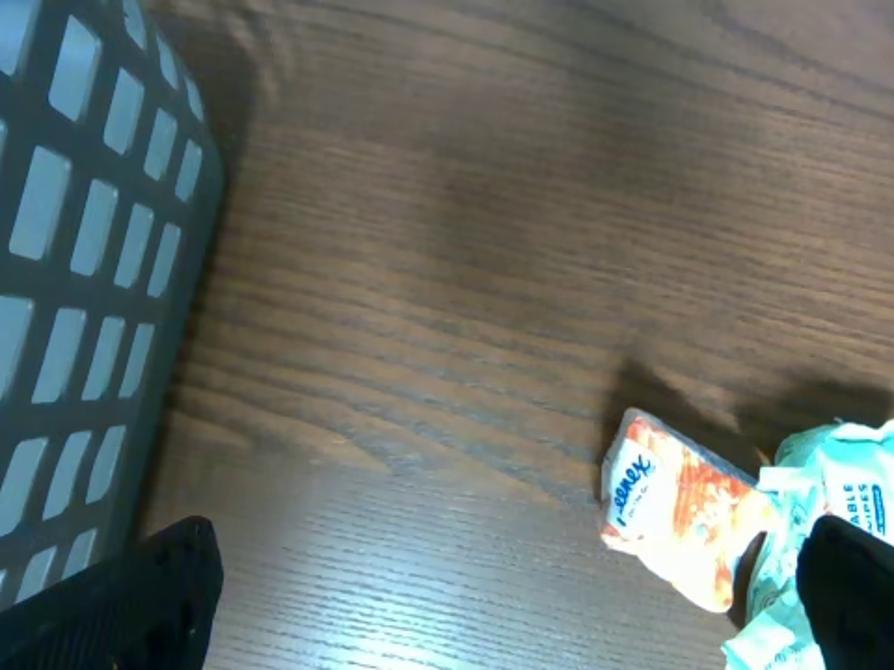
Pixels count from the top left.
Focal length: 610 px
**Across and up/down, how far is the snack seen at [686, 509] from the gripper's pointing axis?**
right: 6.4 cm, down: 7.8 cm

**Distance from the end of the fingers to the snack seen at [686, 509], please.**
13.9 cm

